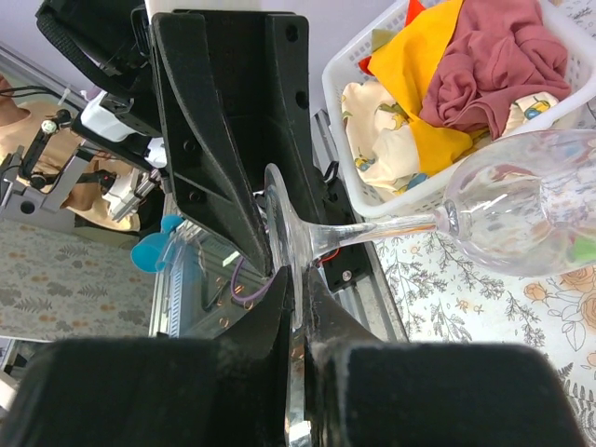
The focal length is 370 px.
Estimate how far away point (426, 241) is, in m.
0.461
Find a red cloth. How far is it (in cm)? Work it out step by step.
Position in the image: (501, 58)
Opposite edges: (444, 55), (564, 79)
Size in the image = sqrt((564 - 444)**2 + (79 - 55)**2) = 122 px
True size ~ 11.6 cm
Distance from the camera = focal length * true size / size in the image = 370 * 11.6 / 122 = 35.2 cm
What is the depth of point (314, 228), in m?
0.166
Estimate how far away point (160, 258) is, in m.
0.855
